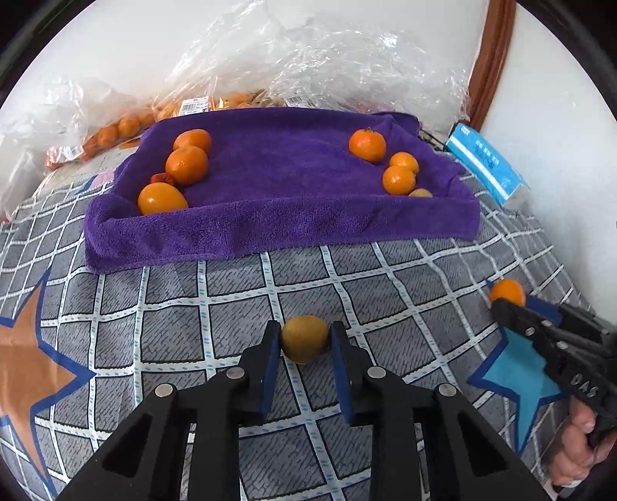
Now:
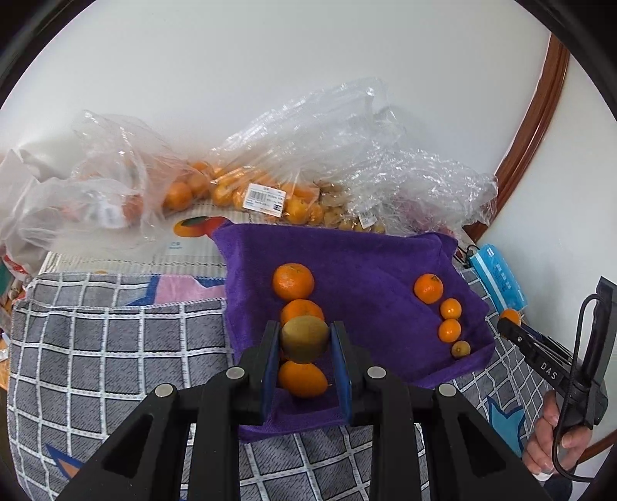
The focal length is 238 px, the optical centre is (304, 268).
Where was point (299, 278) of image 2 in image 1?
[191, 135]
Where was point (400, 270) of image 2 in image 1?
[335, 138]
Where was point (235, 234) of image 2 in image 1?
[152, 127]
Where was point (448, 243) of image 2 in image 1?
[405, 120]
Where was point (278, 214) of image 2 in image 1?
hidden
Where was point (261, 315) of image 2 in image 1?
[148, 165]
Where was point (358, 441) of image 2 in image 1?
[221, 286]
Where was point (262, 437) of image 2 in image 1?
[110, 264]
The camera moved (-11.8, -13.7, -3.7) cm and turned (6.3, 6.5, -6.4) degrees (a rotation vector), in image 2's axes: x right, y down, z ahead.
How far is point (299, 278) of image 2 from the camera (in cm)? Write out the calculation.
Same point in image 1: (191, 135)
Lens distortion: too large to triangulate
Estimated depth ≈ 23.3 cm
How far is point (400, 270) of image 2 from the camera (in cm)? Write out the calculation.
Same point in image 1: (335, 138)
Lens distortion: too large to triangulate
Estimated depth ≈ 33.3 cm
